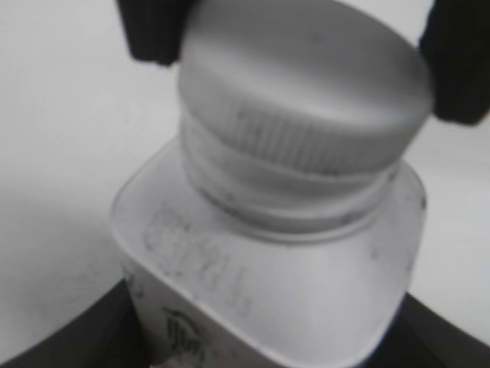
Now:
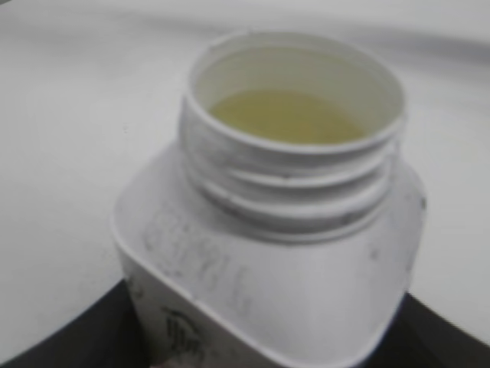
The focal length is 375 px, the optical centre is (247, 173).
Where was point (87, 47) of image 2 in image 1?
[88, 42]
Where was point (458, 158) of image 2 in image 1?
[461, 153]
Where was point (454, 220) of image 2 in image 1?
[456, 216]
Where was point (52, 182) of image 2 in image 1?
[52, 177]
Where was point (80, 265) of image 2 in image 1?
[81, 260]
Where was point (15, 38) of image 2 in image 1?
[16, 32]
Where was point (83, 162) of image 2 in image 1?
[83, 156]
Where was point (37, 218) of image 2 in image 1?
[37, 212]
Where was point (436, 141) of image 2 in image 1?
[438, 136]
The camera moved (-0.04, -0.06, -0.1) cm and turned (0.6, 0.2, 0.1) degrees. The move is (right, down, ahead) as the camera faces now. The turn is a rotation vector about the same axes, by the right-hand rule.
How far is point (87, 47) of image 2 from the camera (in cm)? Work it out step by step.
In image 1: (88, 42)
Lens distortion: small
Corrected for the turn = (88, 42) rotated by (-0.6, -0.2, -0.1) degrees = (87, 46)
Disparity in y = 46 - 47 = -1 px, too small to triangulate
Depth by eye ≈ 27.9 cm
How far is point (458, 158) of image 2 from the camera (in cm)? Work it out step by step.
In image 1: (461, 153)
Lens distortion: small
Corrected for the turn = (461, 153) rotated by (-0.6, -0.2, -0.1) degrees = (459, 157)
Disparity in x = 459 - 458 = 1 px, too small to triangulate
Depth by eye ≈ 25.1 cm
